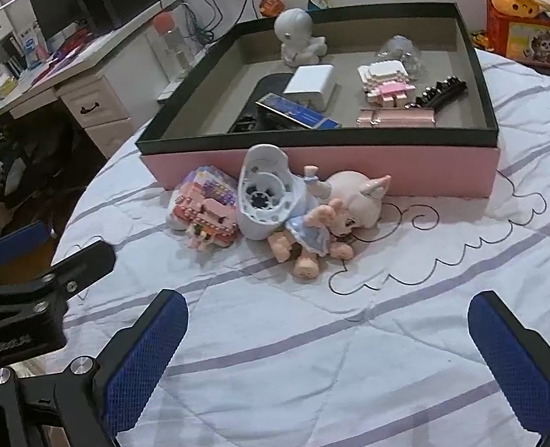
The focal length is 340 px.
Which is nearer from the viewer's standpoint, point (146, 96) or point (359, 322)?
point (359, 322)

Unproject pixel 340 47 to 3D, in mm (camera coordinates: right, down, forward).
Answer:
(74, -213, 361)

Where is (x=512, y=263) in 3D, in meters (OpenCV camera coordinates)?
(0.141, 0.027, 0.165)

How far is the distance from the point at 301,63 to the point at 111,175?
256 millimetres

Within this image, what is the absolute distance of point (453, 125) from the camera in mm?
242

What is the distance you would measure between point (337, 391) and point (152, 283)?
0.520 feet

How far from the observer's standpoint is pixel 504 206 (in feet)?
0.615

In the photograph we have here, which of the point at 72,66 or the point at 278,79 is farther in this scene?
the point at 72,66

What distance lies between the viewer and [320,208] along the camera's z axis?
192 millimetres

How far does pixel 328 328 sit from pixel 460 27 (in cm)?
30.8

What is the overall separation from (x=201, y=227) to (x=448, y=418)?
194mm

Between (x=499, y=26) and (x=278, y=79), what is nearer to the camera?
(x=278, y=79)

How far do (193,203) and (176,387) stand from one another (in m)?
0.124

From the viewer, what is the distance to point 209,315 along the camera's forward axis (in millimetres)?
218

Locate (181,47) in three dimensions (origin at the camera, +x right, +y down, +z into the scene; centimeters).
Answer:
(-35.2, -60.7, 104.4)

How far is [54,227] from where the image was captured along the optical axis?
161.3 centimetres

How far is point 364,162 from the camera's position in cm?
20.9

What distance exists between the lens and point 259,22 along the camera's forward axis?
37.3cm

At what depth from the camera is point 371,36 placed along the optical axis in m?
0.338

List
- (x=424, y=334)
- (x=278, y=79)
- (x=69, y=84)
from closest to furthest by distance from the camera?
(x=424, y=334) < (x=278, y=79) < (x=69, y=84)

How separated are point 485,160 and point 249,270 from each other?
6.71 inches

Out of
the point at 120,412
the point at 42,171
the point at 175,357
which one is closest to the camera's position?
the point at 120,412

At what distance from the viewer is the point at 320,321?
0.628 ft
